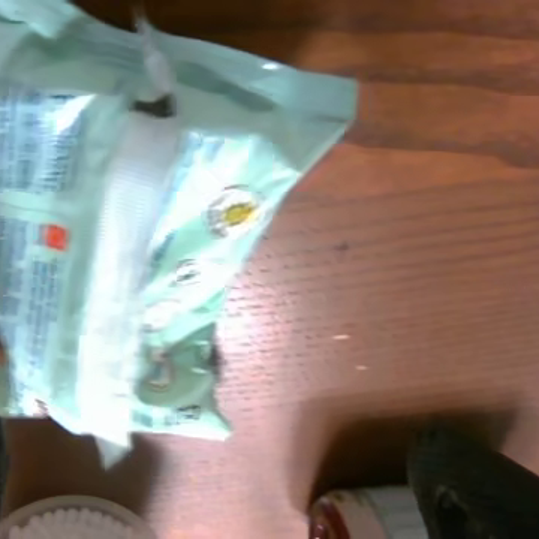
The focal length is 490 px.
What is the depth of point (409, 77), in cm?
12.6
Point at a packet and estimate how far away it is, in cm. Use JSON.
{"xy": [128, 225], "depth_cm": 9.9}
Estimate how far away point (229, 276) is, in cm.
12.1
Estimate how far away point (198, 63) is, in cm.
9.7
